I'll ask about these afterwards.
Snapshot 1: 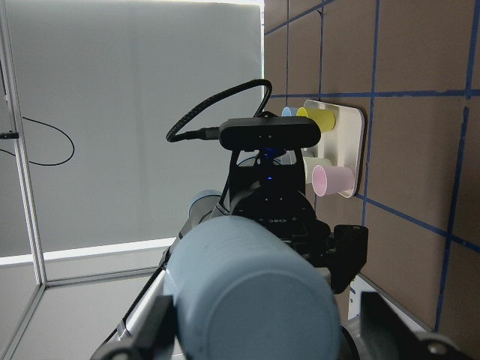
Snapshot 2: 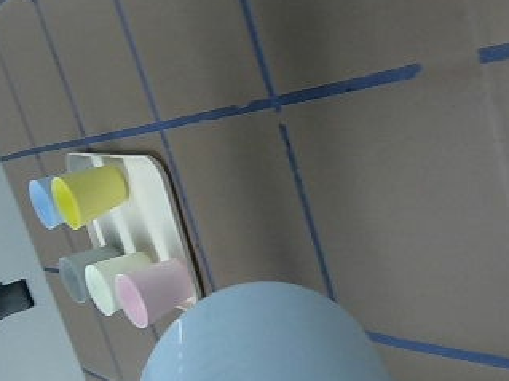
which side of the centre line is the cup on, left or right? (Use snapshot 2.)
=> Left.
